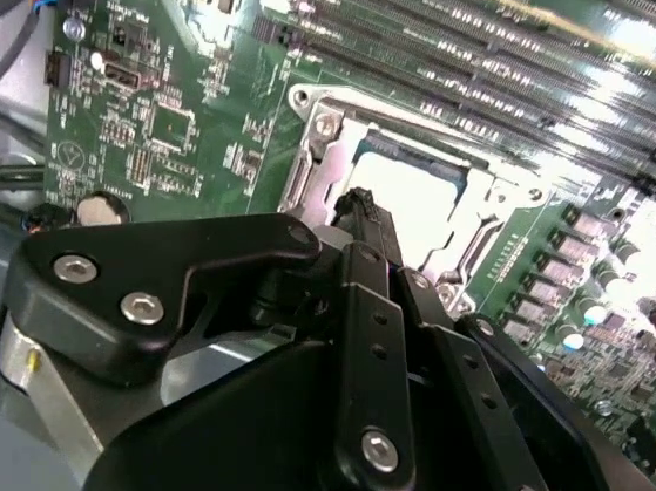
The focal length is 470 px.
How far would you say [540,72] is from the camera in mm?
156

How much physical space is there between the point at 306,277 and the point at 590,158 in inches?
4.70

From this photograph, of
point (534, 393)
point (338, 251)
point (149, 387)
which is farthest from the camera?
point (338, 251)

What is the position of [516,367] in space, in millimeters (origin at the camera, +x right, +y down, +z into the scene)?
(46, 30, 112)

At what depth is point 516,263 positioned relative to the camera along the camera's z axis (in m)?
0.189

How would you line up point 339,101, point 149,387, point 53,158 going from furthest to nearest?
1. point 53,158
2. point 339,101
3. point 149,387

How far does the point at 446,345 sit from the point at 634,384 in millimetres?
162

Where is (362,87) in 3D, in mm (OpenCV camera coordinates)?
(12, -57, 167)

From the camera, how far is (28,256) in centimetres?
7.2

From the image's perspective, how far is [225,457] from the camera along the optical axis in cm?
6.2

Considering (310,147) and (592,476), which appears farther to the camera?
(310,147)

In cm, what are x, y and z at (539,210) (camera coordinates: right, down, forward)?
(8.1, -1.4, 17.8)

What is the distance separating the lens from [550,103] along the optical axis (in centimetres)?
16.0

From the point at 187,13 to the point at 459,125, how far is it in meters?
0.105

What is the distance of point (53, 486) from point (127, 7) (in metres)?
0.165

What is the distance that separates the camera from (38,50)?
0.194 m

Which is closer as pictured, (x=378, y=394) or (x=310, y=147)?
(x=378, y=394)

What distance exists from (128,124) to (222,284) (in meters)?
0.122

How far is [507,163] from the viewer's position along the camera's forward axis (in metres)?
0.171

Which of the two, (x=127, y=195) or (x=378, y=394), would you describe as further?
(x=127, y=195)

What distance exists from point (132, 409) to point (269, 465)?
0.93 inches

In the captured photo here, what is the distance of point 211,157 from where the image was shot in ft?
0.619

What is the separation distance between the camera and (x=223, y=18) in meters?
0.166
